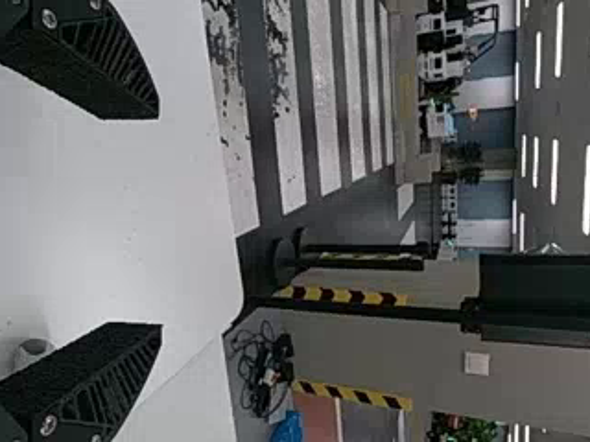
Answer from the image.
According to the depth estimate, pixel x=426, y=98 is 8.76 meters from the camera.
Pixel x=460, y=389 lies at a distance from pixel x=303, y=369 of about 0.95 meters.
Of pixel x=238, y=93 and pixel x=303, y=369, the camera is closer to pixel x=238, y=93.
